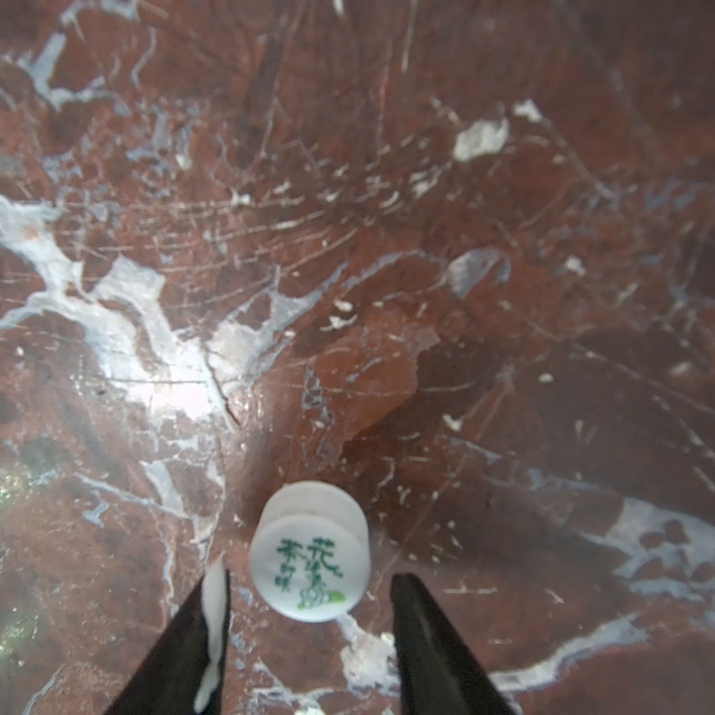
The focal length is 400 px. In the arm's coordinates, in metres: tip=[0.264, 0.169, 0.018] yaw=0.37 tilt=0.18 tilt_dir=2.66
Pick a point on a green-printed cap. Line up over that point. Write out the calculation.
Green-printed cap: at (308, 566)
Spot straight below the gripper: (309, 589)
Error right in the image ≈ -0.001 m
Error up in the image ≈ 0.007 m
Image right, in the arm's axes = (cos(yaw), sin(yaw)) = (cos(0.37), sin(0.37)) = (0.932, 0.362)
Image up, in the arm's axes = (-sin(yaw), cos(yaw)) = (-0.362, 0.932)
Move = error right × image right + error up × image up = -0.001 × (0.932, 0.362) + 0.007 × (-0.362, 0.932) = (-0.003, 0.006) m
Target = tip + move = (0.264, 0.169) + (-0.003, 0.006) = (0.261, 0.175) m
Length of the move = √((-0.003)² + 0.006²) = 0.007 m
Lined up already (within 0.02 m)? 0.007 < 0.02, so yes
